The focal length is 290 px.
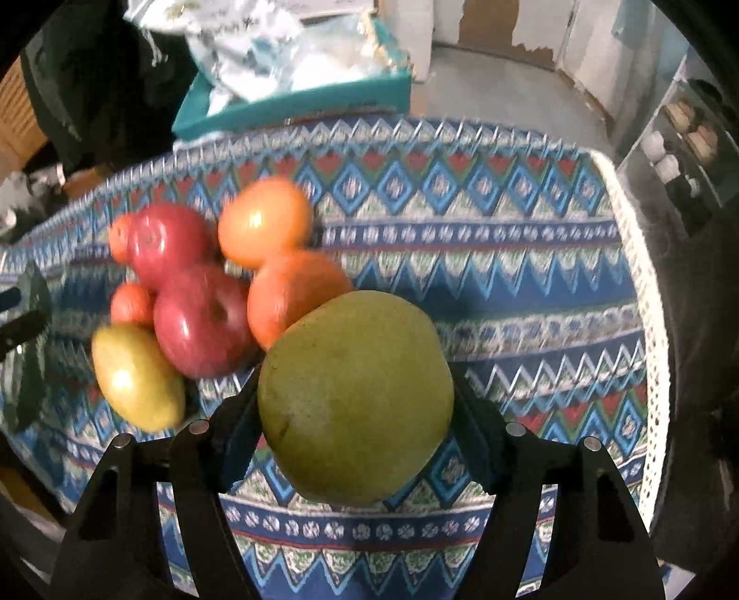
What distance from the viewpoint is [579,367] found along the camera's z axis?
159mm

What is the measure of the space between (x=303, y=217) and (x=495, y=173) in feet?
0.532

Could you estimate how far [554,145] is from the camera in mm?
199

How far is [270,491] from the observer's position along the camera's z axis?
0.149 meters

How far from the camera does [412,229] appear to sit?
0.681 feet

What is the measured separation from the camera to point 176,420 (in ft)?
0.481

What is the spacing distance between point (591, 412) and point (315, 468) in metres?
0.195

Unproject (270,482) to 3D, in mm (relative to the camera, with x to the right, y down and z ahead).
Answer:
(-63, 120, 152)

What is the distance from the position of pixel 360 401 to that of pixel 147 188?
1.013ft

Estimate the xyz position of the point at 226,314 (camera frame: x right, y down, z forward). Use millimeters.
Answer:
(-79, 8, 145)

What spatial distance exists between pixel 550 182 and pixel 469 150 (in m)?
0.077

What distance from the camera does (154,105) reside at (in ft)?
1.206

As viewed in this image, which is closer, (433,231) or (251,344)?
(251,344)

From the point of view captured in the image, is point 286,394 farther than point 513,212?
No

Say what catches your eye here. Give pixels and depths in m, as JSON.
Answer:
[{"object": "patterned tablecloth", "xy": [510, 276], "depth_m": 0.192}, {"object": "green pear", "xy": [356, 398], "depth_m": 0.072}]

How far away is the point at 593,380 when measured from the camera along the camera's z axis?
15.3 centimetres

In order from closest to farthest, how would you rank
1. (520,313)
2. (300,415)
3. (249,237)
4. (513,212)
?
(300,415)
(249,237)
(520,313)
(513,212)

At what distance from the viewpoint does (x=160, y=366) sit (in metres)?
0.140
